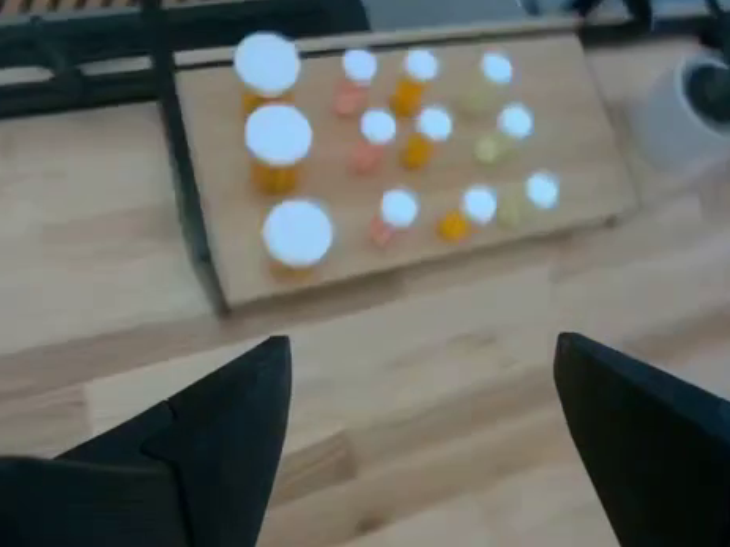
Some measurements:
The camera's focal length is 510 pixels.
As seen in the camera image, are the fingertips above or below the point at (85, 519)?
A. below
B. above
B.
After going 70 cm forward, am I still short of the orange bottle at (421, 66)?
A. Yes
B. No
B.
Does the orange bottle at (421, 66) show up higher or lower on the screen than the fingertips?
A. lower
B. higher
B.
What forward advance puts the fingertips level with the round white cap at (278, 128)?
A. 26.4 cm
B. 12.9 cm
A.
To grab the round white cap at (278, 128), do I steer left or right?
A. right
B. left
B.
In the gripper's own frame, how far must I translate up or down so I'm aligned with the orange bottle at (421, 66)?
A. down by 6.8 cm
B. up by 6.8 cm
B.
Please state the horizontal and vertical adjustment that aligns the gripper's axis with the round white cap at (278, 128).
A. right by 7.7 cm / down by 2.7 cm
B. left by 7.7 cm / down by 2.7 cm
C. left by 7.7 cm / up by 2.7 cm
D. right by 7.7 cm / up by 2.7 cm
C.
